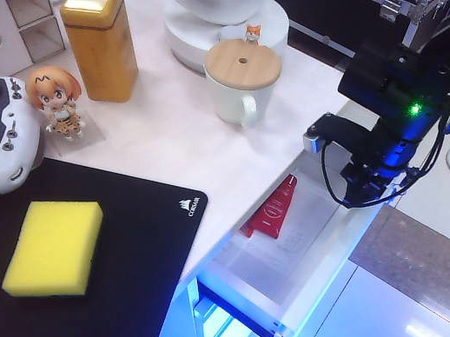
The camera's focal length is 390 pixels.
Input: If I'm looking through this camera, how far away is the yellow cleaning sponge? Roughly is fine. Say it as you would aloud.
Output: Forty centimetres.
